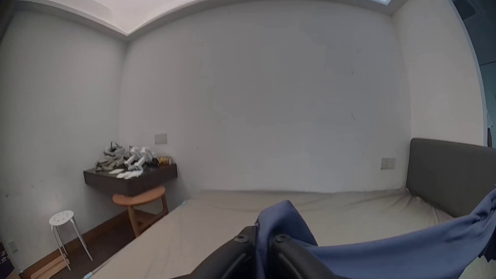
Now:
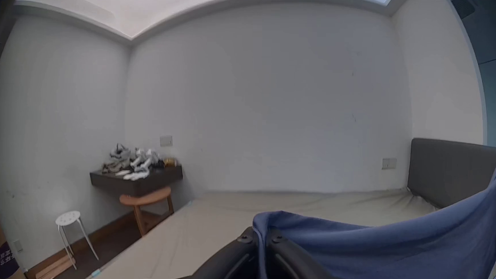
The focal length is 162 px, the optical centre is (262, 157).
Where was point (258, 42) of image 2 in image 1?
[257, 38]
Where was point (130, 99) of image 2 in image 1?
[125, 96]
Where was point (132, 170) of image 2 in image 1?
[125, 169]
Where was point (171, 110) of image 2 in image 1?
[166, 107]
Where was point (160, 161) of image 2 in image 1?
[154, 159]
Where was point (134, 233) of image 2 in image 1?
[127, 233]
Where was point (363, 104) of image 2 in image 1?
[362, 103]
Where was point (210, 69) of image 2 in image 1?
[207, 65]
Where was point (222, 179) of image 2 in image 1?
[218, 178]
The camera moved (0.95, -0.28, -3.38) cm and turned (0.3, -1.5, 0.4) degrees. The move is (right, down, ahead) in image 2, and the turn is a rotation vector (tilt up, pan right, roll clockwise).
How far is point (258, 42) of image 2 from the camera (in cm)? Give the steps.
In image 1: (257, 38)
Lens distortion: too large to triangulate
Depth ≈ 123.8 cm
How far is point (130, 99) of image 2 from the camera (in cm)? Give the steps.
In image 1: (125, 96)
Lens distortion: too large to triangulate
Depth ≈ 151.9 cm
